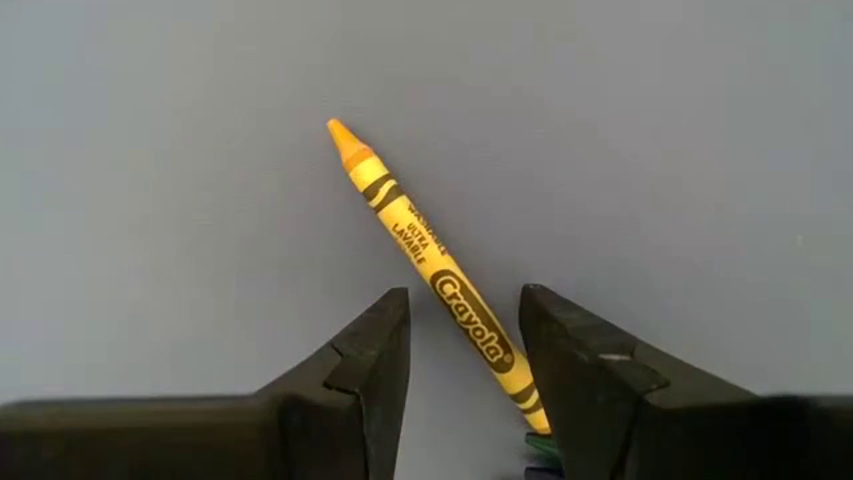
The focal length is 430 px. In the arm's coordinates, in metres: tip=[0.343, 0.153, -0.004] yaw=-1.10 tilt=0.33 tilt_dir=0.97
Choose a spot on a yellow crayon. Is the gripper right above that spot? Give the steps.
Yellow crayon: at (425, 256)
Spot straight below the gripper: (467, 310)
Offset right in the picture ≈ -0.009 m
Offset up in the picture ≈ 0.015 m
Picture right, in the arm's axes = (cos(yaw), sin(yaw)) = (cos(-1.10), sin(-1.10)) = (0.454, -0.891)
Picture up, in the arm's axes = (-sin(yaw), cos(yaw)) = (0.891, 0.454)
Move = offset right × picture right + offset up × picture up = -0.009 × (0.454, -0.891) + 0.015 × (0.891, 0.454) = (0.009, 0.015) m
Goal = tip + move = (0.343, 0.153) + (0.009, 0.015) = (0.352, 0.168) m
Length of the move = √(0.009² + 0.015²) = 0.017 m
Lined up (within 0.02 m)? 0.017 < 0.02, so yes
